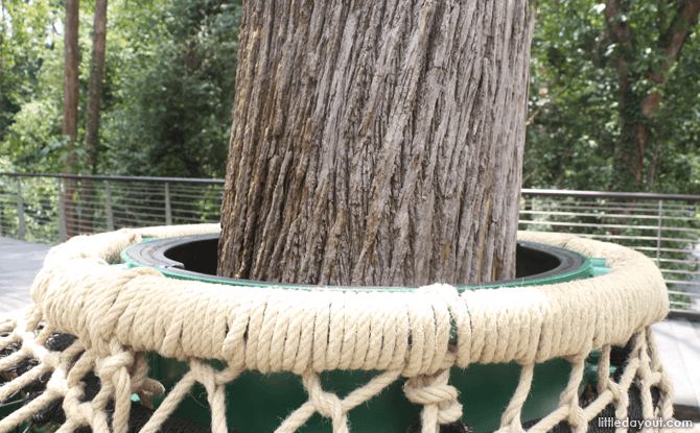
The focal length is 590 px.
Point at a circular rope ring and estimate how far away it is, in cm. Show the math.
Position in the image: (315, 313)
Endpoints: (38, 303), (665, 313)
Size in the image = √((665 − 38)² + (313 − 303)²) = 627 px
Actual size ≈ 110.1 cm
Distance = focal length × actual size / size in the image = 590 × 110.1 / 627 = 103.6 cm
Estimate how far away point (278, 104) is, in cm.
141.2
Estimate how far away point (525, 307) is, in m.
1.06
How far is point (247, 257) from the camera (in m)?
1.51
